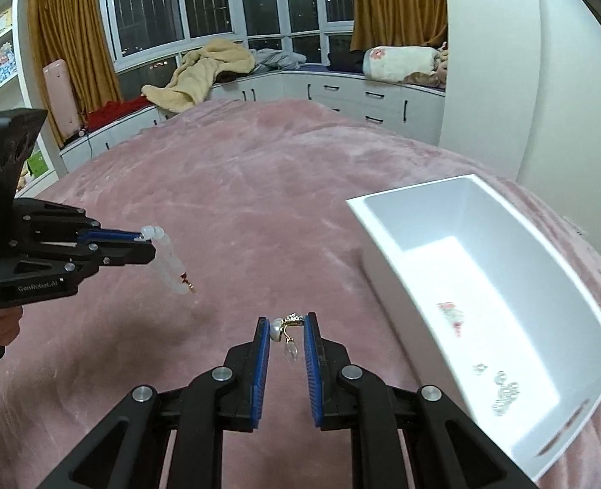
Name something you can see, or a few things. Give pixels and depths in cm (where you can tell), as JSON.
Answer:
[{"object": "yellow blanket", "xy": [203, 70], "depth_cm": 150.8}, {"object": "pink blanket", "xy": [309, 179], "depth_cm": 44.9}, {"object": "white box", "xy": [377, 234], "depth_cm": 21.3}, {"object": "rolled floral blanket", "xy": [400, 62], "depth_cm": 109.7}, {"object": "small earring", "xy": [291, 351]}, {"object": "bracelet", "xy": [167, 260]}]

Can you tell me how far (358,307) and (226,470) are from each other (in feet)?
0.681

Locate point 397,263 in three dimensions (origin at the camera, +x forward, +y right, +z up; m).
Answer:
(0.187, 0.073, -0.014)

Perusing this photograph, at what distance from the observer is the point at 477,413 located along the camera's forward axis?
0.096 m

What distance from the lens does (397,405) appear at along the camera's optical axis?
6.6 cm

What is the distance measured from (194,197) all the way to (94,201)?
0.264m

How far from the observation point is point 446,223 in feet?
1.020

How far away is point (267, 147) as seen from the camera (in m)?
0.541

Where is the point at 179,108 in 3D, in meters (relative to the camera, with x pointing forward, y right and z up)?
(1.379, -0.760, 0.887)

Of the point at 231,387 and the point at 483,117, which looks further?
the point at 483,117

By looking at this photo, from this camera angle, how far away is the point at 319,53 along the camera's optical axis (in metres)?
2.075

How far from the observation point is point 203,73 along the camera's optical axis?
58.79 inches

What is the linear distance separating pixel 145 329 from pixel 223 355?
0.106 m

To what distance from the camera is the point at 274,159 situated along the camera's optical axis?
0.496 metres

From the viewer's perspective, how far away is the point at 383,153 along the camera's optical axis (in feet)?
1.703

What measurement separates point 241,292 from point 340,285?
11.3 centimetres

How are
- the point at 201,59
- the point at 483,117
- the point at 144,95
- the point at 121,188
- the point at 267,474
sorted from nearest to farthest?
the point at 267,474 → the point at 121,188 → the point at 483,117 → the point at 144,95 → the point at 201,59

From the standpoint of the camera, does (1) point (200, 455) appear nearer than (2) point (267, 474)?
Yes
